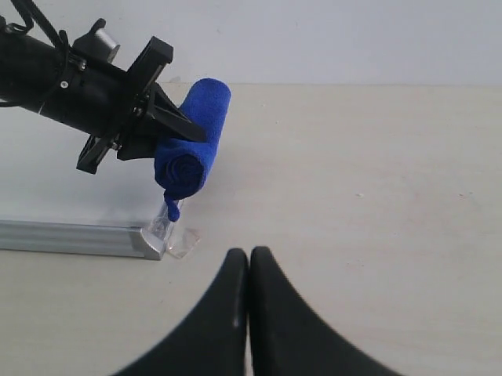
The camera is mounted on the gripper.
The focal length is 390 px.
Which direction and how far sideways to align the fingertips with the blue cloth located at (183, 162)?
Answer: Roughly 5.4 centimetres left for the blue cloth located at (183, 162).
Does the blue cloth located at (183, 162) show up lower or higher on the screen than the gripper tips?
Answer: In the shot, the blue cloth located at (183, 162) appears higher than the gripper tips.
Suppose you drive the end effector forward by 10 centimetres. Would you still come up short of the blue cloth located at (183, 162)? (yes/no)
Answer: yes
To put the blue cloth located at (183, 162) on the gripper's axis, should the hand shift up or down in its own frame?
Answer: For pointing at the blue cloth located at (183, 162), the required vertical shift in the end effector's frame is down.
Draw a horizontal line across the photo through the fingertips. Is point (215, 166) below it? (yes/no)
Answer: No.
